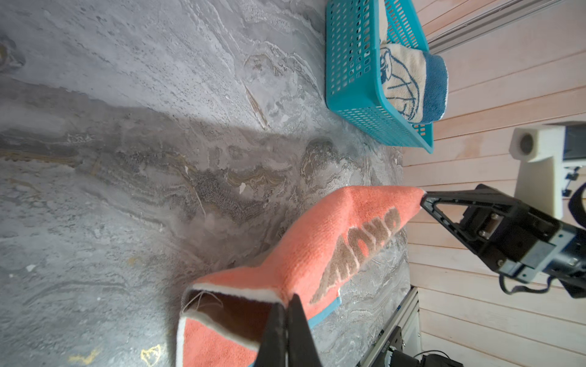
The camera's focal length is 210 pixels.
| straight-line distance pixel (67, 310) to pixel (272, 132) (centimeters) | 23 |
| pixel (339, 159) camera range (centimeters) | 39 |
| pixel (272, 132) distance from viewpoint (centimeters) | 27 |
